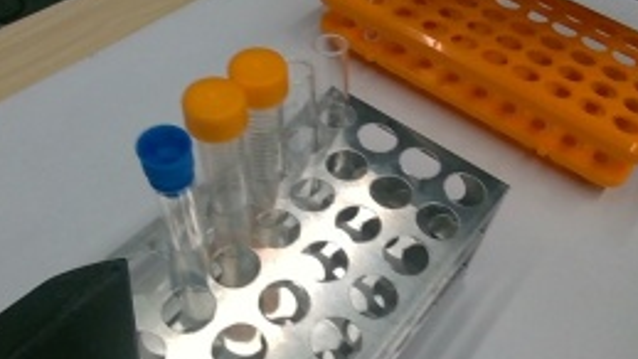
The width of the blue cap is 0.015 metres.
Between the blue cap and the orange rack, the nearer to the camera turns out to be the blue cap.
